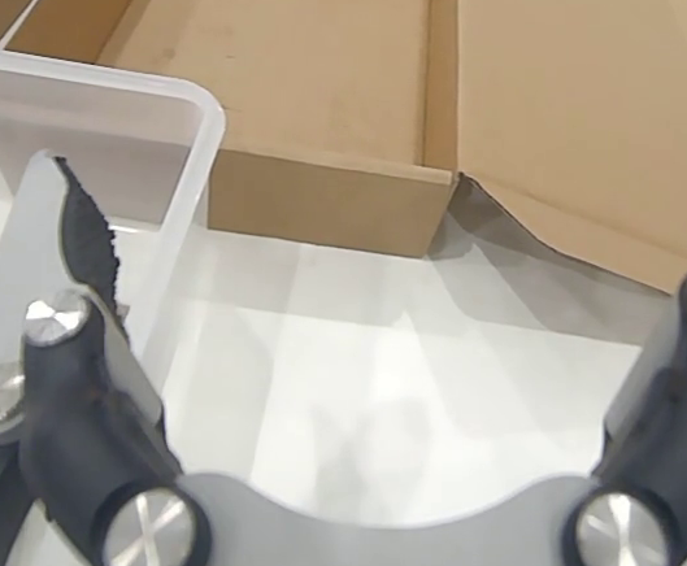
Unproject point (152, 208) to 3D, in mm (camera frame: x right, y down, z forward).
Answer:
(-90, -35, 301)

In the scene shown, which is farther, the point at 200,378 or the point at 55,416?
the point at 200,378

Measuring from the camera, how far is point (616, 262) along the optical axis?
261mm

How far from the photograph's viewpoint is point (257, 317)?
304 millimetres

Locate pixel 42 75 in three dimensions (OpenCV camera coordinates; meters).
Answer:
(-0.116, -0.078, 0.233)

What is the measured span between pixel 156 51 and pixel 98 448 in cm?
35.0

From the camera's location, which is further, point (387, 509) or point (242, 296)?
point (242, 296)

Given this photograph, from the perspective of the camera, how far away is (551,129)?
0.30 metres

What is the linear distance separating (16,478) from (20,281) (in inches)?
1.02

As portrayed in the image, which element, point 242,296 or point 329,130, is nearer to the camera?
point 242,296

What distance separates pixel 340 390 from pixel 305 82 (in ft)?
0.61

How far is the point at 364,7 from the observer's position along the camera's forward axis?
411 mm

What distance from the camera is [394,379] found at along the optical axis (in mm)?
296

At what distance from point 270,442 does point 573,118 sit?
0.22 m

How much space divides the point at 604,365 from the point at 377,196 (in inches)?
5.43

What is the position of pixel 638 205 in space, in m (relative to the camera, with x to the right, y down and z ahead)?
(0.151, -0.037, 0.307)

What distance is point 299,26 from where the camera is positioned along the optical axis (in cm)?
39.5

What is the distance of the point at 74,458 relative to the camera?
0.239 feet

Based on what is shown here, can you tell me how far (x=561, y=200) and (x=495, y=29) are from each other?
0.372 feet

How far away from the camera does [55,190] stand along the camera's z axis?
0.340 feet

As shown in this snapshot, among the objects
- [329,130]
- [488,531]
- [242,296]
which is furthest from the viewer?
[329,130]

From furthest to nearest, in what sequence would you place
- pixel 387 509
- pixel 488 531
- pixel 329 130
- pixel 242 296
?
pixel 329 130 → pixel 242 296 → pixel 387 509 → pixel 488 531

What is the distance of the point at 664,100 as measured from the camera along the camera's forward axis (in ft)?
1.21
